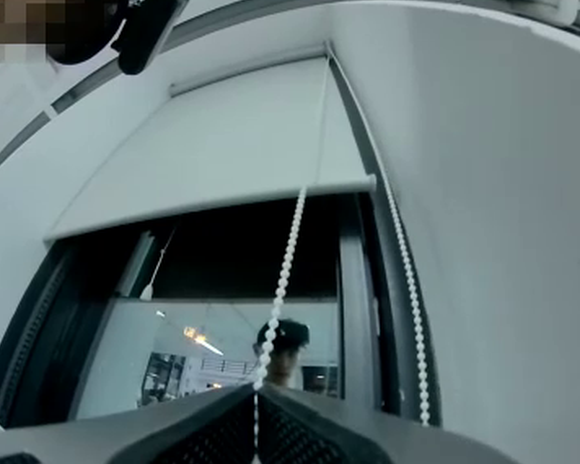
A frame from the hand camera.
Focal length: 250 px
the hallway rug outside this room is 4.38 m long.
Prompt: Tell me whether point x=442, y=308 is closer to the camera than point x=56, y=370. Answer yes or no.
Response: yes

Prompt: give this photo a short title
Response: gripper at a half-lowered blind

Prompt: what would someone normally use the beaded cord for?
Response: it's normally pulled to raise or lower a blind.

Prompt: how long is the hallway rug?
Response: the hallway rug is 4.38 m long.

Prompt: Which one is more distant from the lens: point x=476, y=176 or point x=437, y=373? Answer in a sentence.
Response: Point x=437, y=373 is farther.

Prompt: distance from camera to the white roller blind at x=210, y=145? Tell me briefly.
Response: Somewhere near 51.6 centimetres.

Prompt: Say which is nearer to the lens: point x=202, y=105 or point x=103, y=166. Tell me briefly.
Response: Point x=103, y=166, I think.

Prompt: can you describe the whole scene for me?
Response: a gripper is pointed up at a dark-framed window with a white roller blind pulled partway down. a white beaded chain hangs down toward the gripper's dark jaws, and the walls around the window are pale. the glass shows a person with something dark on their head, along with some bright lights.

